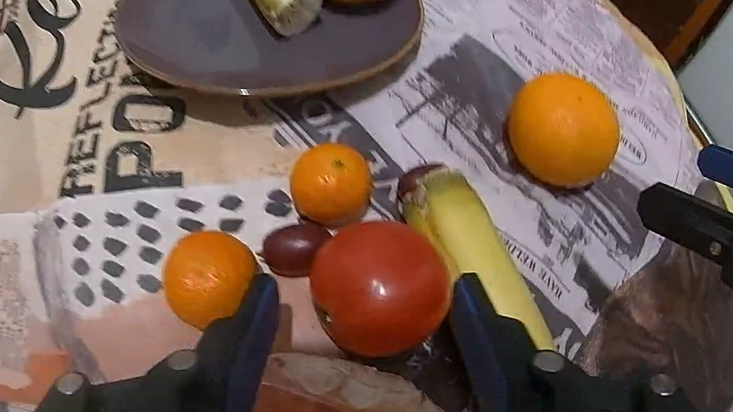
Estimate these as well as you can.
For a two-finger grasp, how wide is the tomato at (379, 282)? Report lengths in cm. 4.1 centimeters
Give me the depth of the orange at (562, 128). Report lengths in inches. 7.1 inches
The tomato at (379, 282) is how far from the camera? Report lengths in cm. 11.6 centimeters
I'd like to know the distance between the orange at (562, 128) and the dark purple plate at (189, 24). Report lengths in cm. 22.0 centimeters
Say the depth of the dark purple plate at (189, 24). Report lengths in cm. 21.9 centimeters
